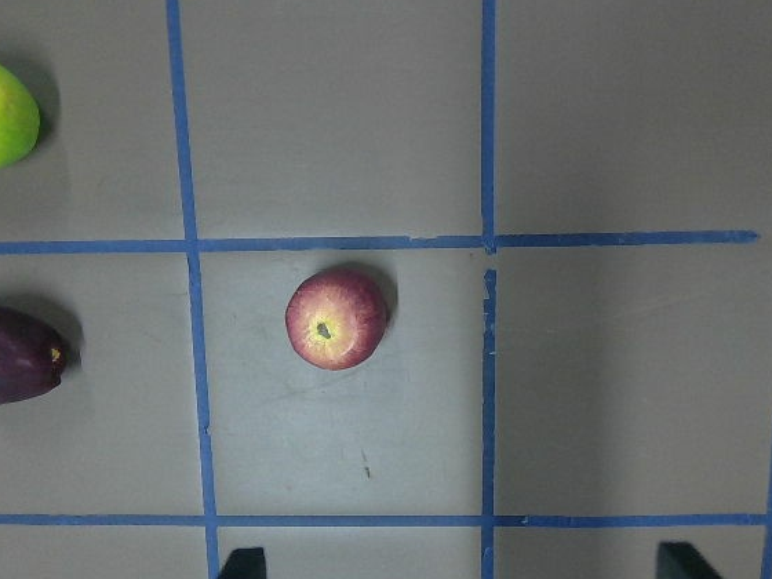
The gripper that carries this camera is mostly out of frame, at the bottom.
**Question:** Does the direction the gripper faces take it within 4 cm of the maroon apple @ (337, 320)?
**Answer:** no

**Question:** Robot self-check: advance 14 cm in gripper direction; still short of the maroon apple @ (337, 320)?
**Answer:** yes

